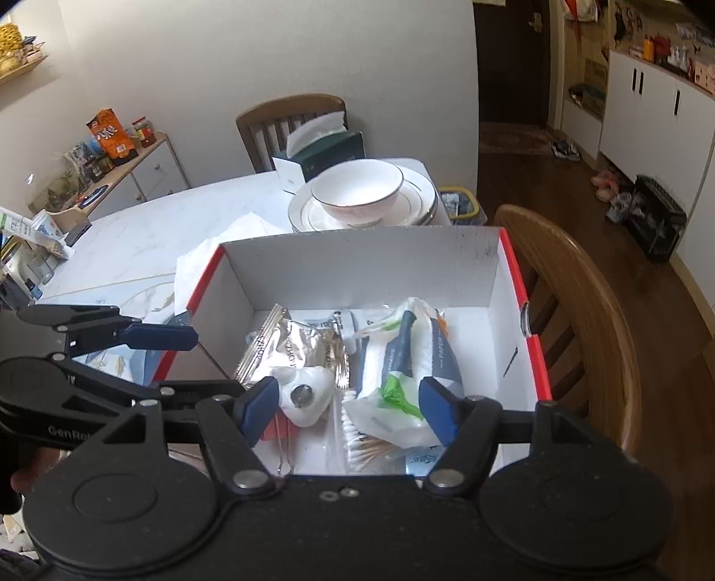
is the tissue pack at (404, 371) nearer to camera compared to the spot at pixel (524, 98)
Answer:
yes
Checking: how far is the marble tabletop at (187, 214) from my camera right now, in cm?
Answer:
61.7 cm
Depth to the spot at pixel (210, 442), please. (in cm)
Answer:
6.7 cm
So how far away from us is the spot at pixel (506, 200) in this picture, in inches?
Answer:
67.7 in
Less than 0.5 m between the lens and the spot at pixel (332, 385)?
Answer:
yes
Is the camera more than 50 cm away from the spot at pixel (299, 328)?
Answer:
no
